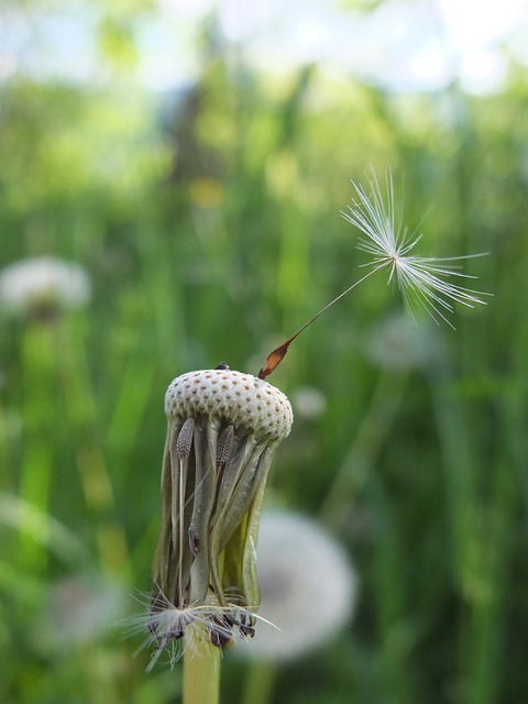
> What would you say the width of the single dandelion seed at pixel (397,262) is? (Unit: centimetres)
1.0 cm
